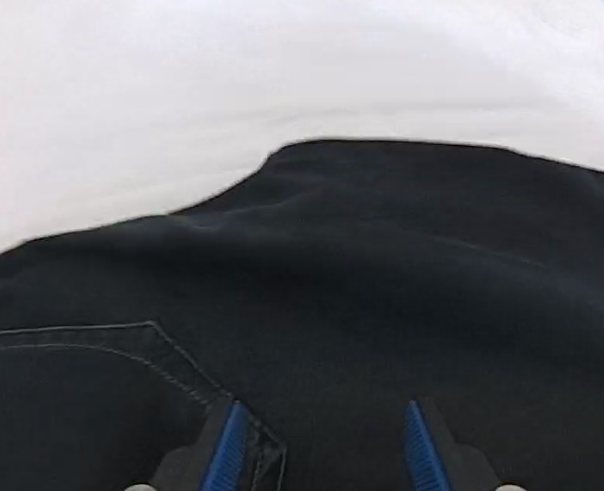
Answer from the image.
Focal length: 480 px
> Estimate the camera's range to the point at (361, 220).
About 19.8 cm.
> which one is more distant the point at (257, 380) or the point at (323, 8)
The point at (323, 8).
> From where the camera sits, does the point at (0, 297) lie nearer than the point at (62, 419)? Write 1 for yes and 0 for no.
0
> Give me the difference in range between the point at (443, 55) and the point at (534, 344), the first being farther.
About 18.6 cm.
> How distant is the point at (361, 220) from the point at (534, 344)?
About 8.7 cm.
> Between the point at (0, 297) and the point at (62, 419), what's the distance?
About 6.2 cm.
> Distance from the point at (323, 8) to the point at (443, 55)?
About 12.2 cm.
